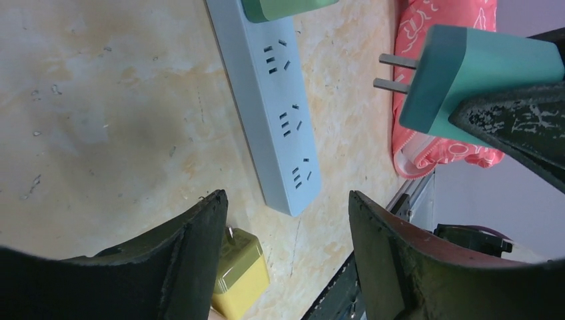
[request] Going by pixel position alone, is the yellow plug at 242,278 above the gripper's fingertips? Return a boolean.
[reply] False
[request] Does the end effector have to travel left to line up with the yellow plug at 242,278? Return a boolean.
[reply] True
